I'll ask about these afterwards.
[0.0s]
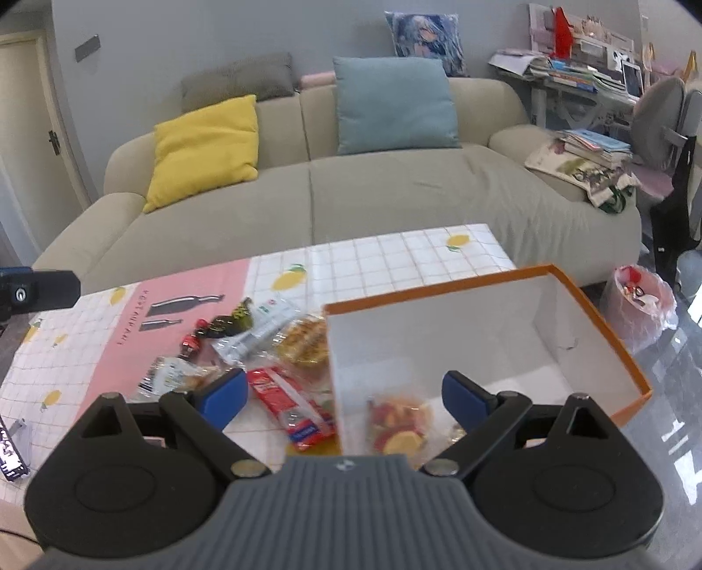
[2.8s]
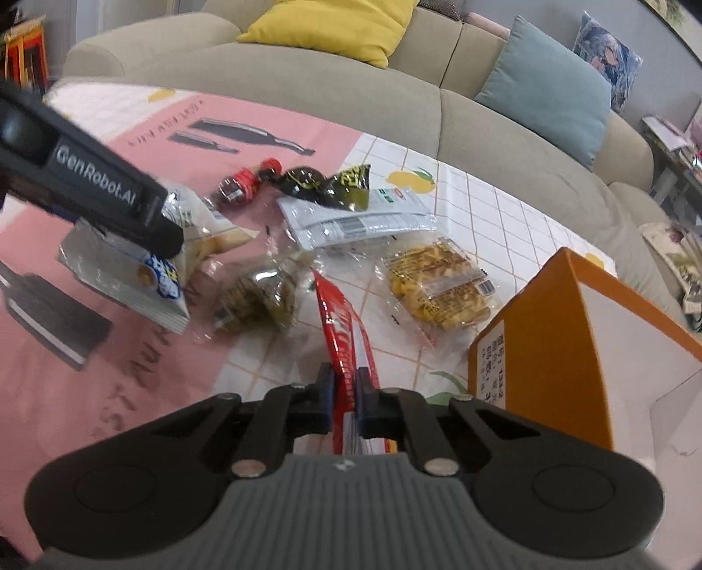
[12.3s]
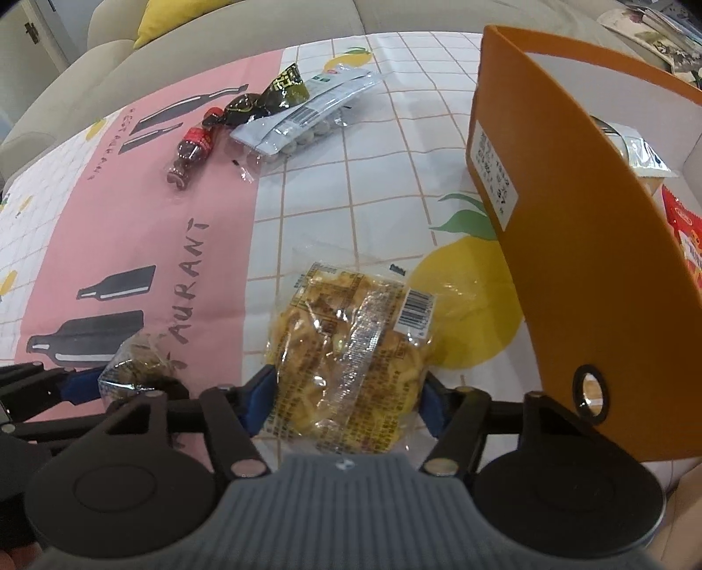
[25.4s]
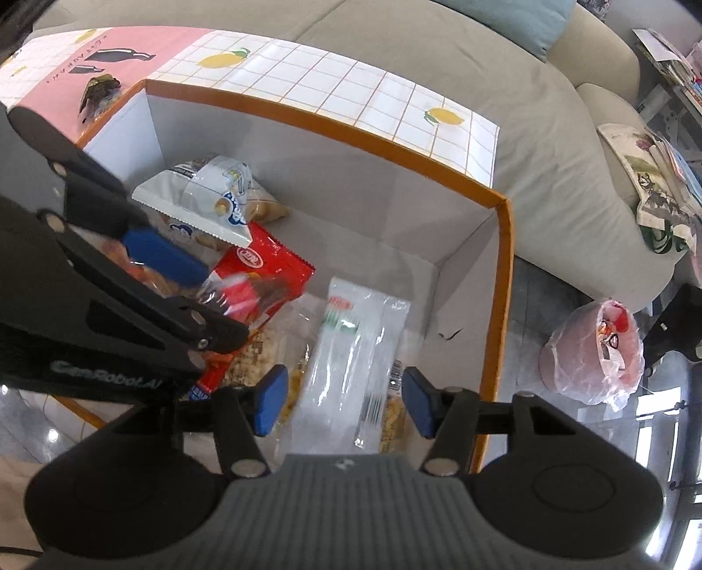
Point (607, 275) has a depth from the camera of 59.4 cm.
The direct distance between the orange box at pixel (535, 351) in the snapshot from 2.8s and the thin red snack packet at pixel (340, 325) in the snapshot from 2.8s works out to 10.9 cm.
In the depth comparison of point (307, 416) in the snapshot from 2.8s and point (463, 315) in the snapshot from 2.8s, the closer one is point (307, 416) in the snapshot from 2.8s.
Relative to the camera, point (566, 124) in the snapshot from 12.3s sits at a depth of 9.4 cm.
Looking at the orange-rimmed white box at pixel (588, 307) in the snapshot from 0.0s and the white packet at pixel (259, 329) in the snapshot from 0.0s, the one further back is the white packet.
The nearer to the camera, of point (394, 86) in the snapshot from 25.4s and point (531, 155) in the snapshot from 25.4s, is point (394, 86) in the snapshot from 25.4s.
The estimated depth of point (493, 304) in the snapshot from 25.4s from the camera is 18.7 cm.
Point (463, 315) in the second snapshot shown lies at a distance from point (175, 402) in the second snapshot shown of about 20.0 cm.
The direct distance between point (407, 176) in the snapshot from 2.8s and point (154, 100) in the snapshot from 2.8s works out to 42.9 cm.
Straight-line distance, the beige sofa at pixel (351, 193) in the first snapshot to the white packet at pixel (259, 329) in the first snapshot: 51.2 cm.
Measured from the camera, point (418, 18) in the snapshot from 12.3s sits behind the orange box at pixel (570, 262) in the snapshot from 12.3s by 28.3 cm.
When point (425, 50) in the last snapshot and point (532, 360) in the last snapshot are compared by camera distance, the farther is point (532, 360) in the last snapshot.
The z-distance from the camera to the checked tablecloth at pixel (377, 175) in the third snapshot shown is 23.1 cm.
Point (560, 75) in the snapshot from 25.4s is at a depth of 65.5 cm.
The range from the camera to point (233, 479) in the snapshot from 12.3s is 5.1 cm.
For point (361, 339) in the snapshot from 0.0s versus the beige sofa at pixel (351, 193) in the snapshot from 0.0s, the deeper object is the beige sofa at pixel (351, 193) in the snapshot from 0.0s.
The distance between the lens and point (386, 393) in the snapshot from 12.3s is 12.5 cm.
